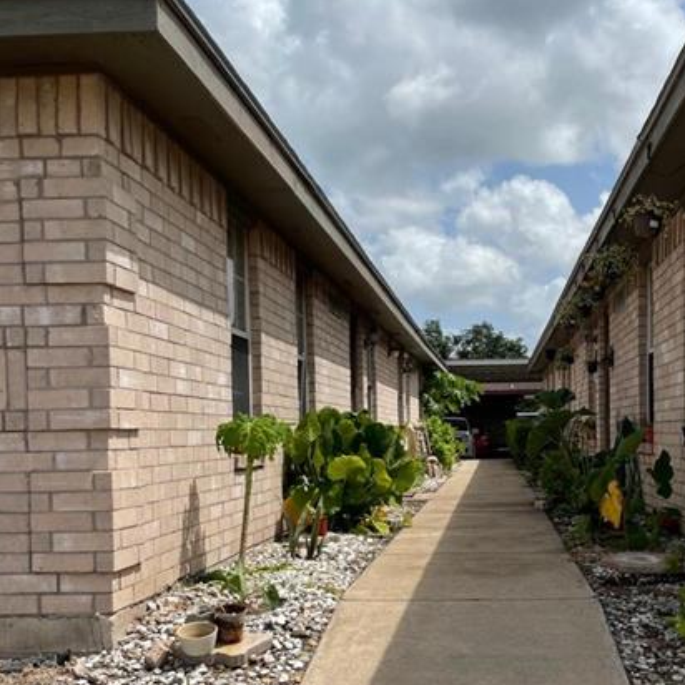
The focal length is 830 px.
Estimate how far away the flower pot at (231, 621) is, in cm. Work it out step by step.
Opposite edges: (229, 602), (229, 645)
Physical size ~ 22.6 cm
Size in the image = 645 - 602 = 43 px
Depth = focal length * physical size / size in the image = 830 * 22.6 / 43 = 436.2 cm
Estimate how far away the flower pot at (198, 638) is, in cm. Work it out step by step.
Opposite edges: (174, 641), (216, 641)
Physical size ~ 21.2 cm
Size in the image = 216 - 174 = 42 px
Depth = focal length * physical size / size in the image = 830 * 21.2 / 42 = 419.0 cm
